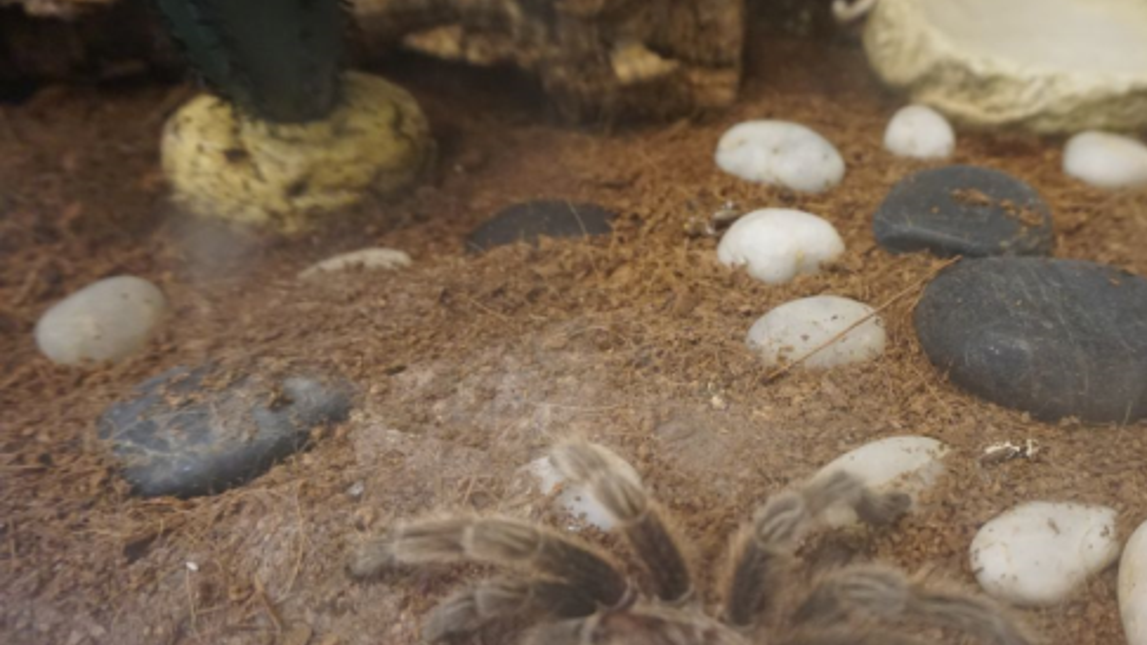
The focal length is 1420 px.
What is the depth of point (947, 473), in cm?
29.5
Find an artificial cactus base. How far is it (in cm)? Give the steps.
Pixel: (296, 157)
Edge pixels: (166, 173), (430, 140)
Size in pixels = sqrt((430 - 166)^2 + (173 - 140)^2) = 266 px
Actual size: about 7.6 cm
Depth = focal length * actual size / size in pixels = 1420 * 7.6 / 266 = 40.6 cm
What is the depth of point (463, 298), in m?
0.35
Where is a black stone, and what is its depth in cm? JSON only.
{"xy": [1072, 341], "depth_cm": 31.5}
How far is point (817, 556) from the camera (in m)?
0.29
